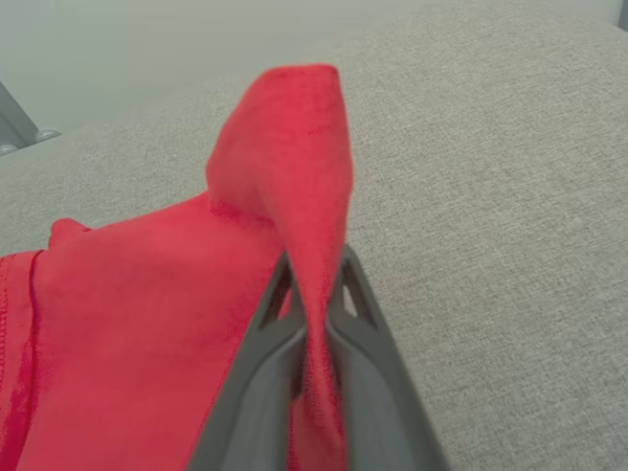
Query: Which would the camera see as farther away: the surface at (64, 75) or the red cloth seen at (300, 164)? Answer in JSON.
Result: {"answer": "surface at (64, 75)"}
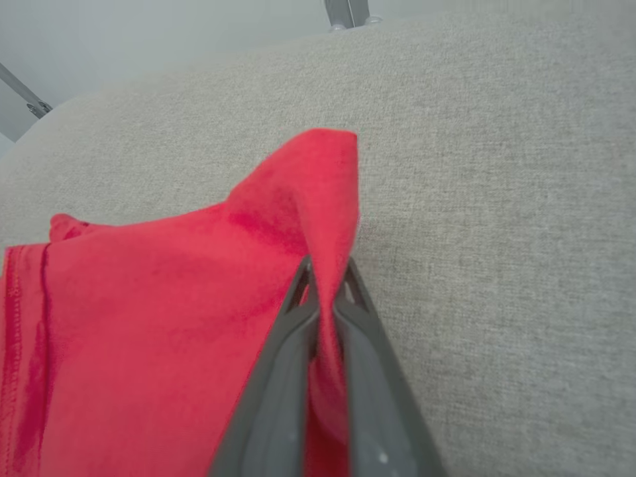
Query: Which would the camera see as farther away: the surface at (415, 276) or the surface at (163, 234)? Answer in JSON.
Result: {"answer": "surface at (163, 234)"}
